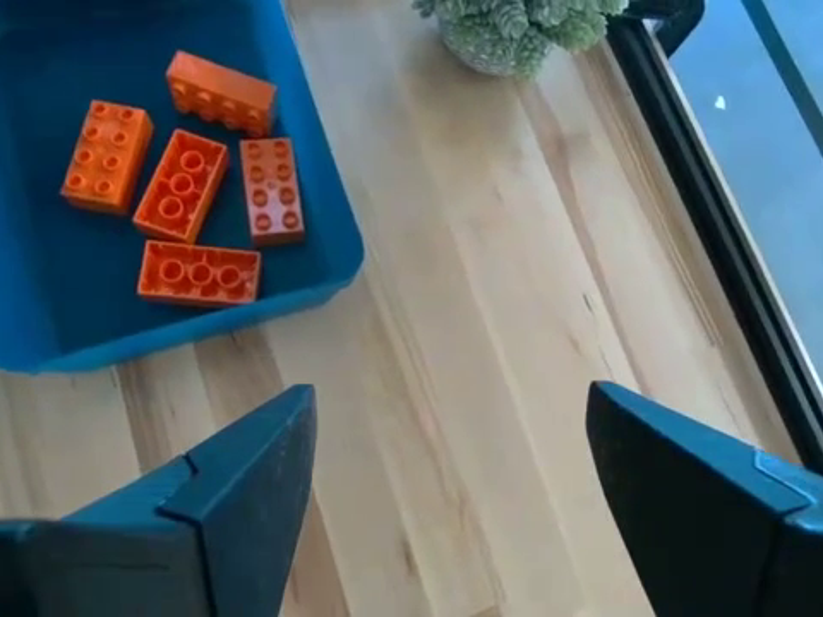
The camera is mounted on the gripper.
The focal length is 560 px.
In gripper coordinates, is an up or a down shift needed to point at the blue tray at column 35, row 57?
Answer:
Up.
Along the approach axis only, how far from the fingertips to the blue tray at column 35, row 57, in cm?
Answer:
29.6 centimetres.
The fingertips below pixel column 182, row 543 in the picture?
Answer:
No.
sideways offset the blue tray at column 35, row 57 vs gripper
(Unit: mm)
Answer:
Left 252 millimetres.
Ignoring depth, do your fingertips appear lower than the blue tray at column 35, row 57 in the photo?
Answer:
Yes.
